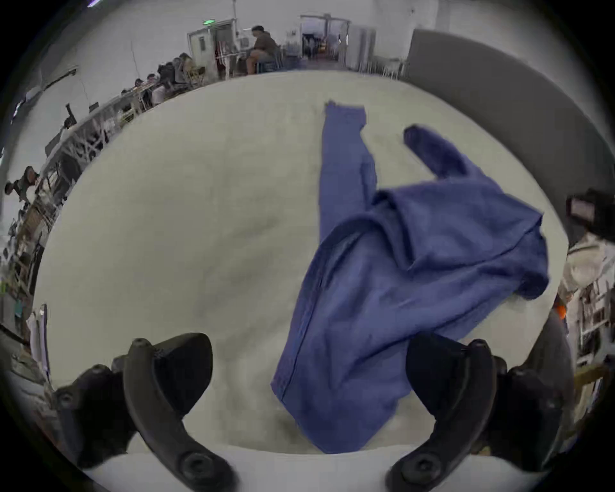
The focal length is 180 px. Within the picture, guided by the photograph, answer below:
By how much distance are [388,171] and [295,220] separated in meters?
0.140

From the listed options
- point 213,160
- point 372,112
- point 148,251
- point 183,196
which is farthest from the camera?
point 372,112

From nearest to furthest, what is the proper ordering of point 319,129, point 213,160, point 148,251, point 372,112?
point 148,251 < point 213,160 < point 319,129 < point 372,112

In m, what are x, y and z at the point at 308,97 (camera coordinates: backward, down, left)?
(-0.361, -0.376, -0.002)

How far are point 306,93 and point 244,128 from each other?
0.902 ft

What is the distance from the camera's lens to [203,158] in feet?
0.710

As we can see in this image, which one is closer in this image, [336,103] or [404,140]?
[404,140]

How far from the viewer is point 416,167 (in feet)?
0.715

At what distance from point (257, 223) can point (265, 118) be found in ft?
0.830

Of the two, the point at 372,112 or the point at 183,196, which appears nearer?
the point at 183,196

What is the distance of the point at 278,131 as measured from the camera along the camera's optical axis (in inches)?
9.81

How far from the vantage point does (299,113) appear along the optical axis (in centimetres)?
29.4

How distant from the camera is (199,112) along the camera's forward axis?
1.147ft

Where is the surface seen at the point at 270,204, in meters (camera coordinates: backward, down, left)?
(-0.173, -0.041, 0.036)

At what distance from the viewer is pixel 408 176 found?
8.06 inches

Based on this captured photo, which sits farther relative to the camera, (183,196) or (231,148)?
(231,148)

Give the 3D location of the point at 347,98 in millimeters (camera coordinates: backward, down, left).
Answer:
(-370, -390, -104)

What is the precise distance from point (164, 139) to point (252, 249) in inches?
15.14

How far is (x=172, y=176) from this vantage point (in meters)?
0.199

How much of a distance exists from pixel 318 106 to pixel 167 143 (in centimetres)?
33.0

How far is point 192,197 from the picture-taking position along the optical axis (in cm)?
17.6

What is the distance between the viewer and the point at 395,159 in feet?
0.721

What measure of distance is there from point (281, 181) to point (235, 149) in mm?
107
